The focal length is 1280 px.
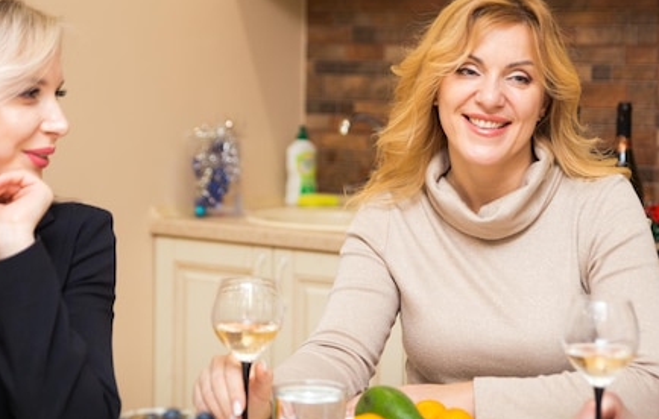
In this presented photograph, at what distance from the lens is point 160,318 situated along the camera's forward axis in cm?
373

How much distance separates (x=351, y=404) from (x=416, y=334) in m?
0.38

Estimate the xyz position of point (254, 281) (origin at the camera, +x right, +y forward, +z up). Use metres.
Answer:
(-0.10, 1.68, -0.09)

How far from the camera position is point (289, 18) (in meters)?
4.17

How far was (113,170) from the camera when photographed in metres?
3.56

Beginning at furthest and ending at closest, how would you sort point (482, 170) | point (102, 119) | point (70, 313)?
point (102, 119) → point (482, 170) → point (70, 313)

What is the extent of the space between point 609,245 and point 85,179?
1.80 metres

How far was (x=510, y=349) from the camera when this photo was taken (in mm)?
2104

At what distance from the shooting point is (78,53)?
3423mm

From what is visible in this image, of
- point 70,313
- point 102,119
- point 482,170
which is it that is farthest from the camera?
point 102,119

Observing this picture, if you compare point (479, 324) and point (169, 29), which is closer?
point (479, 324)

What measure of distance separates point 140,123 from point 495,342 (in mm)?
1790

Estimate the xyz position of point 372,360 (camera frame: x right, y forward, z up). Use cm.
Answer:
(7, 209, -25)

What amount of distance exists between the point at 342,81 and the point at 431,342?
6.94 feet

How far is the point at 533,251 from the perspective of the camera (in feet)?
7.12

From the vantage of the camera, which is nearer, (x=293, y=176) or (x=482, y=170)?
(x=482, y=170)

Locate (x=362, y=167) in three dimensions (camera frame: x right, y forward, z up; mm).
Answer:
(105, 4130, 135)

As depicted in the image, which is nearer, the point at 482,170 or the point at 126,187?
the point at 482,170

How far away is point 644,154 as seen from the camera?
358cm

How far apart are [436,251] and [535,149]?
26 centimetres

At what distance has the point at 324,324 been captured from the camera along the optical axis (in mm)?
2093

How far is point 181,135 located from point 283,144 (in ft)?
1.60

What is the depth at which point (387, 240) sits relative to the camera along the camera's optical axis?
2231mm
